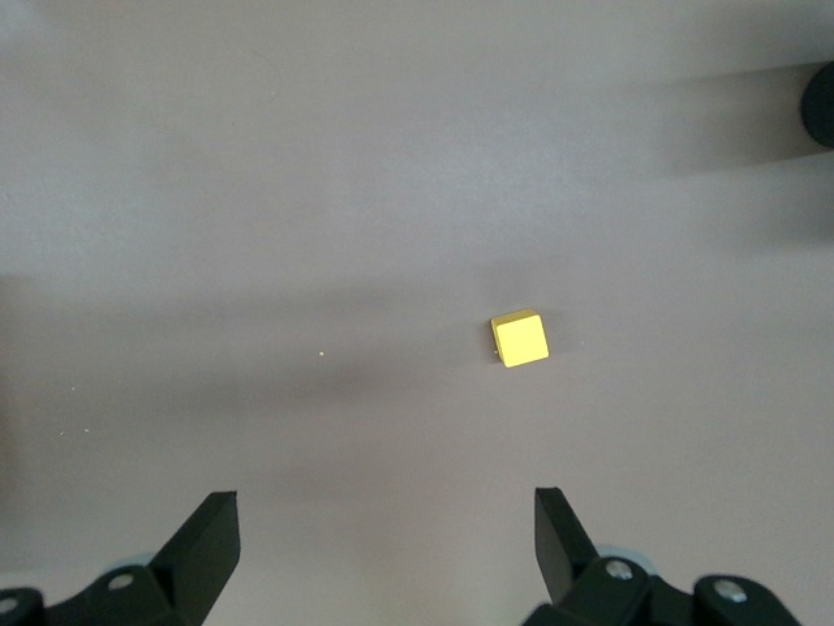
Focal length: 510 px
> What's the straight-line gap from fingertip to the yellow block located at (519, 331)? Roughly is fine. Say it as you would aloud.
Four hundred nine millimetres.
